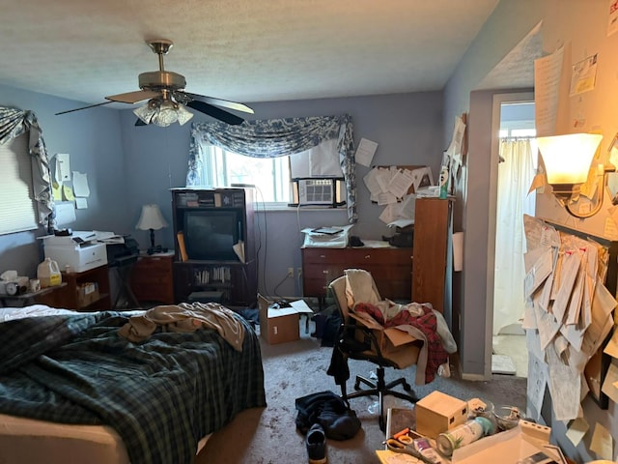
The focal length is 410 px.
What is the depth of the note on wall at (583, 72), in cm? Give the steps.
Opposite edges: (597, 54), (570, 95)
Actual size ≈ 14.1 cm
Size in the image = sqrt((597 - 570)^2 + (95 - 54)^2) = 49 px
Depth = focal length * actual size / size in the image = 410 * 14.1 / 49 = 118.0 cm
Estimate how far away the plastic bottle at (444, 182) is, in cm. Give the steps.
Opposite edges: (444, 167), (443, 198)
Actual size ≈ 26.4 cm
Size in the image = sqrt((444 - 443)^2 + (198 - 167)^2) = 31 px
Depth = focal length * actual size / size in the image = 410 * 26.4 / 31 = 349.2 cm
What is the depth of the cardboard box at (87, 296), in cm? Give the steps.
Opposite edges: (85, 282), (85, 307)
Actual size ≈ 25.2 cm
Size in the image = 307 - 282 = 25 px
Depth = focal length * actual size / size in the image = 410 * 25.2 / 25 = 413.3 cm
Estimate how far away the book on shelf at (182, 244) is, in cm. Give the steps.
Opposite edges: (179, 231), (185, 261)
Actual size ≈ 35.5 cm
Size in the image = sqrt((185 - 179)^2 + (261 - 231)^2) = 31 px
Depth = focal length * actual size / size in the image = 410 * 35.5 / 31 = 469.5 cm
